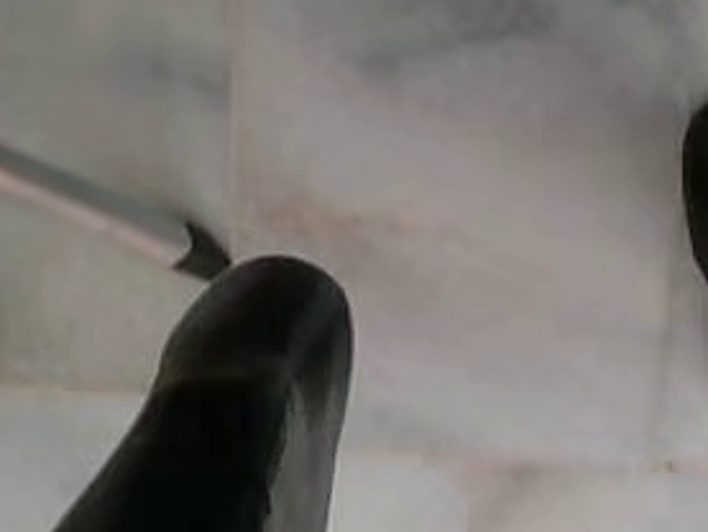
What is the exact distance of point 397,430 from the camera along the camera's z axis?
2.143 feet

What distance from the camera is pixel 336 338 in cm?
9.9

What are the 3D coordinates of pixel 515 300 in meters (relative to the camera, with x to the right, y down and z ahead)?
(0.097, 0.021, 0.619)

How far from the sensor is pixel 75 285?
0.681m

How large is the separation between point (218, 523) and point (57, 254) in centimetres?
63.9

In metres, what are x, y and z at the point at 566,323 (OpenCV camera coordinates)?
(0.127, 0.035, 0.616)

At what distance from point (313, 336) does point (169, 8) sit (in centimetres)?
56.5

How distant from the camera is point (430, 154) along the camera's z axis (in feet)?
2.005

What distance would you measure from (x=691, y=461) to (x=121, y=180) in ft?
1.269

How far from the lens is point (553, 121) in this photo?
1.939 feet

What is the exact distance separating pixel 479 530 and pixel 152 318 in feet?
0.805

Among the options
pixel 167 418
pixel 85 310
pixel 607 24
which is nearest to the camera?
pixel 167 418

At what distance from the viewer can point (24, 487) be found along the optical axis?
72.8 cm

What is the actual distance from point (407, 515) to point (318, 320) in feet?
1.939

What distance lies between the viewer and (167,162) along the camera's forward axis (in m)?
0.646

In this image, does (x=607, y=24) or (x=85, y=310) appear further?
(x=85, y=310)

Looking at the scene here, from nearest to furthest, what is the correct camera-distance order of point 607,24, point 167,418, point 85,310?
point 167,418
point 607,24
point 85,310

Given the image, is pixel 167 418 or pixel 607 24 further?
pixel 607 24

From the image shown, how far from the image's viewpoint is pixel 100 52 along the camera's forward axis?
63.9 cm

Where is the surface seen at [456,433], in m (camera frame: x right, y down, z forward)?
(0.064, 0.104, 0.644)

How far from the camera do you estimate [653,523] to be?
0.629 m

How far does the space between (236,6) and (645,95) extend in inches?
9.47
